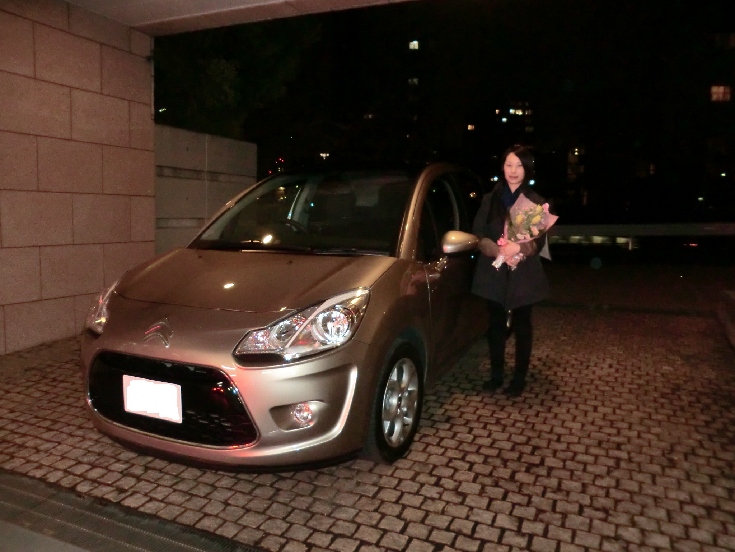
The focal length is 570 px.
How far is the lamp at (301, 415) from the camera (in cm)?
234.9
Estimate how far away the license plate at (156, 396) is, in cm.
242.9
